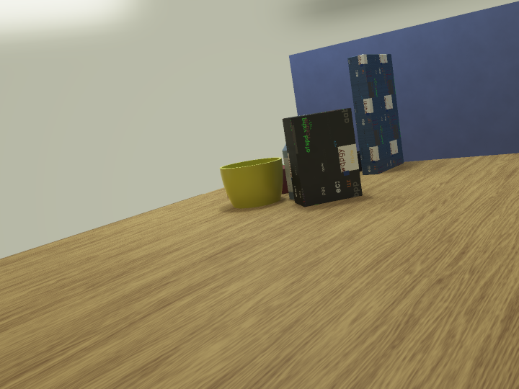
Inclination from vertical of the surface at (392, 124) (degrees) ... 0
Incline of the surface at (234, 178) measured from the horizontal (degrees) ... 85
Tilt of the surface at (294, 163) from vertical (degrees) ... 1
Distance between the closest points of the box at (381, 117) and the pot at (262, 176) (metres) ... 0.216
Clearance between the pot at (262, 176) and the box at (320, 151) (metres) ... 0.036
